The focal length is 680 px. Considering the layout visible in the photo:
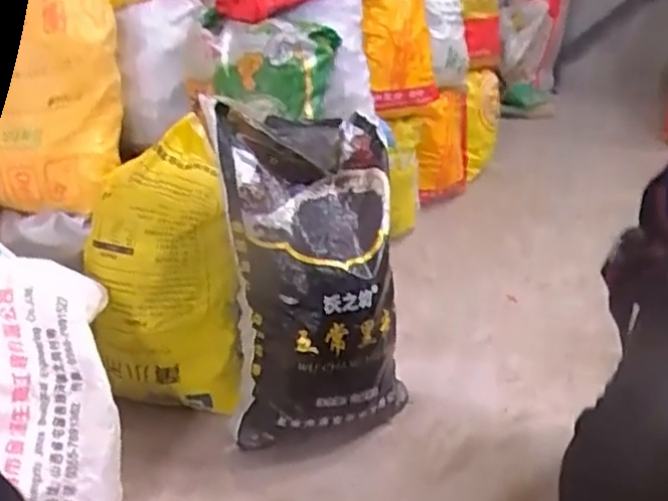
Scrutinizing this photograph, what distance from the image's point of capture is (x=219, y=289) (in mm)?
1205

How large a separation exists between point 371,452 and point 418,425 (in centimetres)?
13.6

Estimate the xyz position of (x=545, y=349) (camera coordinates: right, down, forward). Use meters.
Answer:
(0.471, 0.220, 1.505)

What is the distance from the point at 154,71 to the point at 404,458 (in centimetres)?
89.3

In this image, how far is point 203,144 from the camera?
1.238 m

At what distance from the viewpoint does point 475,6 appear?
6.747 feet

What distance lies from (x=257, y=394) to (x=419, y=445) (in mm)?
333

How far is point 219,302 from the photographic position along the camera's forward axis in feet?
3.993

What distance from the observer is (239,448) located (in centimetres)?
126.6

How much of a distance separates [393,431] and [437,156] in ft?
3.182

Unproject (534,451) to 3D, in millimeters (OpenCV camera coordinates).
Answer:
(373, 373, 1256)

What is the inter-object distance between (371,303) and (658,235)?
1.532 feet

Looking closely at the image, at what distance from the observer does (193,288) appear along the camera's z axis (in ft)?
3.907

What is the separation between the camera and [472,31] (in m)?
2.207

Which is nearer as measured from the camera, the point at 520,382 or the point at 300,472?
the point at 300,472

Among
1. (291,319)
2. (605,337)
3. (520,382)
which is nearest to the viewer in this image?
(291,319)

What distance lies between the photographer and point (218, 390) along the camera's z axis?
1293 mm

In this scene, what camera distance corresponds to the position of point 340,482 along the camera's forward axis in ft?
3.982

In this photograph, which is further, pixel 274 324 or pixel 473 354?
pixel 473 354

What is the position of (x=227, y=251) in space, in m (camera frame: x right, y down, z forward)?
(-0.183, 0.001, 1.165)

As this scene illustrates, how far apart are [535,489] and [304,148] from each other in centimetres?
72.3

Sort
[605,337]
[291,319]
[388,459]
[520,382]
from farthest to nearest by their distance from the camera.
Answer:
[605,337], [520,382], [388,459], [291,319]

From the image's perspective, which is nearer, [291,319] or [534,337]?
[291,319]
